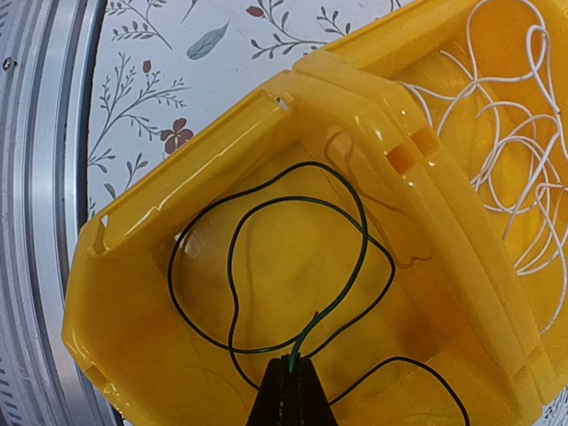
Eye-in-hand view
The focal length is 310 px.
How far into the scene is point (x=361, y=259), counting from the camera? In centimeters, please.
15.0 cm.
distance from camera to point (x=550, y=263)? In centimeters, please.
13.8 cm.
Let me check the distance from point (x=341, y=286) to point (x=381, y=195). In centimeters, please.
7.0 cm.
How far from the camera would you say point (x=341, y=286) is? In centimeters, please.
15.4 cm.
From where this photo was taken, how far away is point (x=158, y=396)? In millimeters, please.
90 mm.
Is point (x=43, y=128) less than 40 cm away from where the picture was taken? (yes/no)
Yes.
